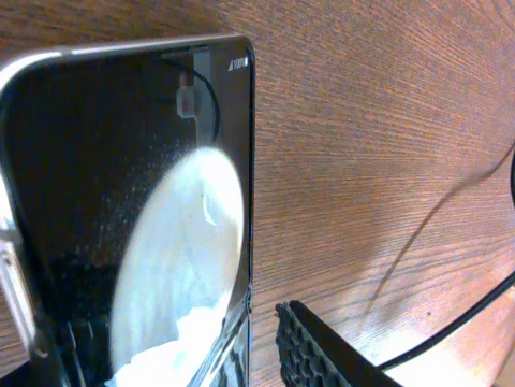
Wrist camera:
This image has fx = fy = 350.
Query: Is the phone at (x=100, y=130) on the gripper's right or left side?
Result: Left, no doubt.
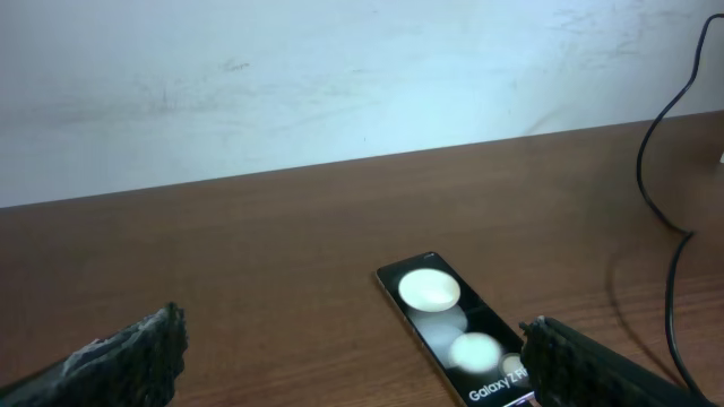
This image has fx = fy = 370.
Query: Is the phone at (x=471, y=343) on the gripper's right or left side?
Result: Right, no doubt.
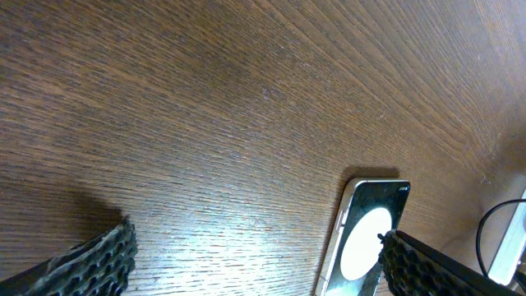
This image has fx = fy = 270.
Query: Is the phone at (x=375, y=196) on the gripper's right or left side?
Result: Right, no doubt.
